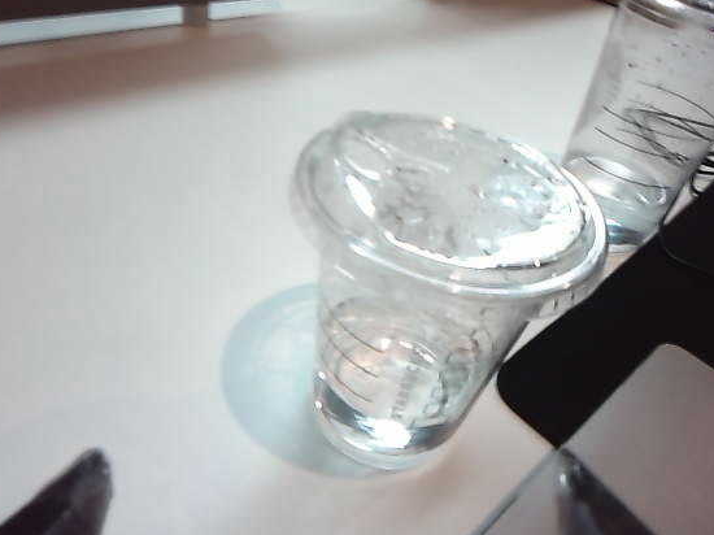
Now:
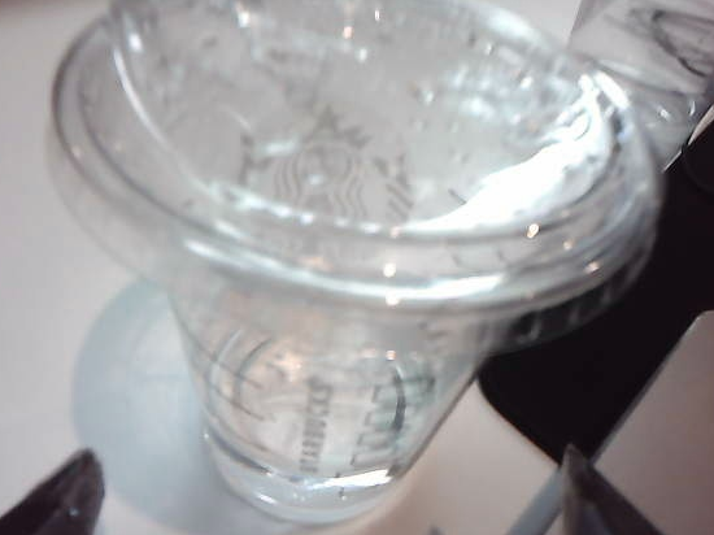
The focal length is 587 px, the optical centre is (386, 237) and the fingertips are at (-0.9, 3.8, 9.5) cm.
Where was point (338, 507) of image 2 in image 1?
[402, 459]
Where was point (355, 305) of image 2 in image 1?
[434, 290]
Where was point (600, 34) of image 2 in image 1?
[594, 138]
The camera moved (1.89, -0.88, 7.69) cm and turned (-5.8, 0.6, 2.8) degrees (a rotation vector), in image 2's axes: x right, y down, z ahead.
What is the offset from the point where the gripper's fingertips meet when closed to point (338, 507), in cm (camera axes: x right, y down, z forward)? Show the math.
Match in image 1: (402, 459)
Lens distortion: small
Without the rotation = (402, 459) rotated by (5.8, -0.6, -2.8) degrees = (404, 392)
Parallax in y = 392 - 507 = -115 px
Pixels from centre = 392 - 237 = 155 px
Depth = (focal length × move down - pixels from centre × move ahead) / parallax = (587 × (-0.88) - 155 × 7.69) / (-115) = (-516.56 - 1191.95) / (-115) = -1708.51 / (-115) = 14.9 cm
Right of the camera = (x - centre x) × depth / focal length = (338 - 386) × 14.9 / 587 = -1.2 cm
Down from the camera = (y - centre y) × depth / focal length = (507 - 237) × 14.9 / 587 = 6.9 cm
From the fingertips = (right, down, depth) - fingertips = (-1.2, 6.9, 14.9) - (-0.9, 3.8, 9.5) = (-0.3, 3.1, 5.4) cm
Between the fingers? no
